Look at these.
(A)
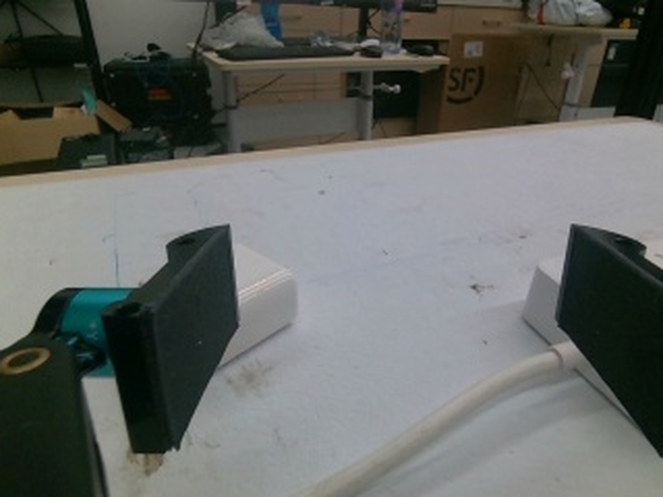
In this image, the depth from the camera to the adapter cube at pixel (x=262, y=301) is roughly 188 mm.
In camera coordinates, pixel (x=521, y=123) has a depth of 2745 mm.
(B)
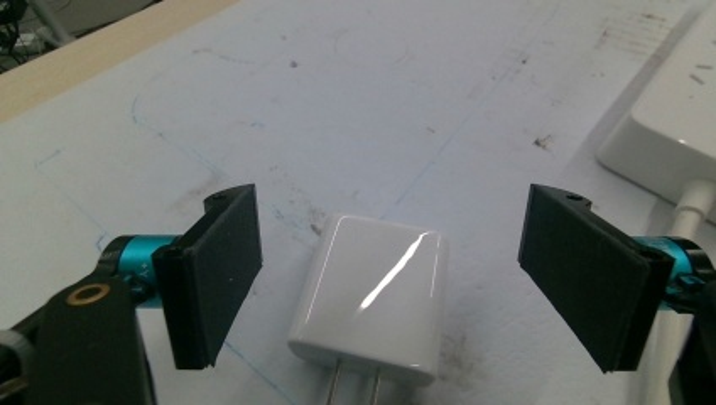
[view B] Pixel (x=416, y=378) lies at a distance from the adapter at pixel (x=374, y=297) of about 27 mm.
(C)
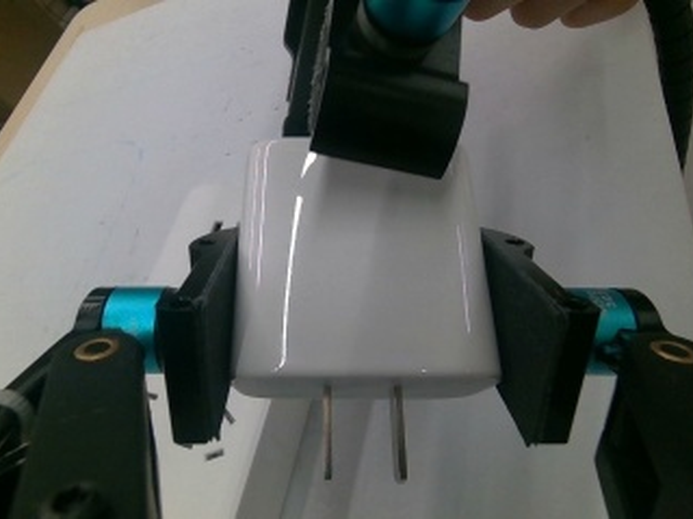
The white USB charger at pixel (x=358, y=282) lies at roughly 86 mm from the camera.
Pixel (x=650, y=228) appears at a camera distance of 179 mm.
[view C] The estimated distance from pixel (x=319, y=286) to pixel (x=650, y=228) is 150 mm.
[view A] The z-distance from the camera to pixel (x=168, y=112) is 2452 mm.
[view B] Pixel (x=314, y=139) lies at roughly 198 mm from the camera.
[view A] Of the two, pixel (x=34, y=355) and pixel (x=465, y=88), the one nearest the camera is pixel (x=34, y=355).
